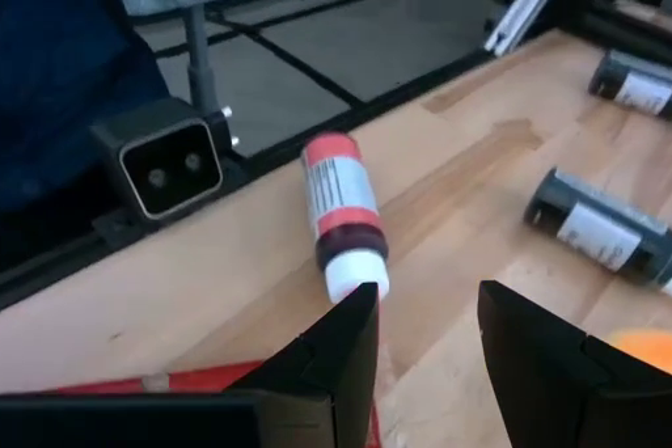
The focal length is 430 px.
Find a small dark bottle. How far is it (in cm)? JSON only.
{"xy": [587, 218], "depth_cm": 22.5}
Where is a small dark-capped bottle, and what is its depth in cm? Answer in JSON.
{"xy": [351, 244], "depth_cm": 18.9}
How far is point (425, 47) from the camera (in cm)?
199.0
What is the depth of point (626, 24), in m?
0.445
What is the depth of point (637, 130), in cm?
34.3
